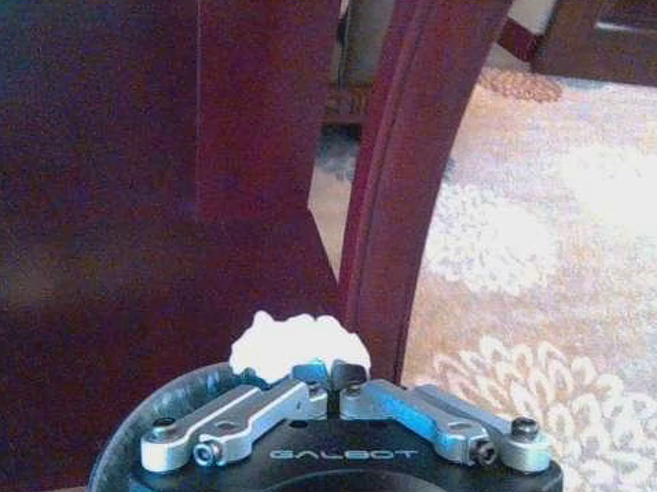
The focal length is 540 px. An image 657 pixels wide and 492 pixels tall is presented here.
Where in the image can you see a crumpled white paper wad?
(294,338)

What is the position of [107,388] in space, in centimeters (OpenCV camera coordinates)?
(-24.5, 15.8, 58.2)

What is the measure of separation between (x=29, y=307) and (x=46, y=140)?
0.683 feet

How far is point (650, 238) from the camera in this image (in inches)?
44.55

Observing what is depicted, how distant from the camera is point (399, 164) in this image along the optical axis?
421mm

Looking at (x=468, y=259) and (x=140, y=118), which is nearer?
(x=140, y=118)

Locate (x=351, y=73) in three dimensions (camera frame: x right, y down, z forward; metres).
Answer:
(0.043, -0.332, 1.040)

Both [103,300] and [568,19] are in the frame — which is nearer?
[103,300]

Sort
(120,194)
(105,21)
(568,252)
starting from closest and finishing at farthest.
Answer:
1. (105,21)
2. (120,194)
3. (568,252)

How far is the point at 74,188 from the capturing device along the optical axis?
0.70 m

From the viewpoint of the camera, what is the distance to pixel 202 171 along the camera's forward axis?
77.1 centimetres

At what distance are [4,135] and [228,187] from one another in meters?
0.30

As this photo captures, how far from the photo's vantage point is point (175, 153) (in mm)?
737

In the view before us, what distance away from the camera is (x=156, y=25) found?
24.95 inches

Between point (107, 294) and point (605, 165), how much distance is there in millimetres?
1202

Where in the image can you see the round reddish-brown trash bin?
(129, 456)

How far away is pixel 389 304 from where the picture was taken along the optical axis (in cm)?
49.7

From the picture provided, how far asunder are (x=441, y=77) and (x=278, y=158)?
45.0 centimetres

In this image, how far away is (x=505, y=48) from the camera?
1.91 meters
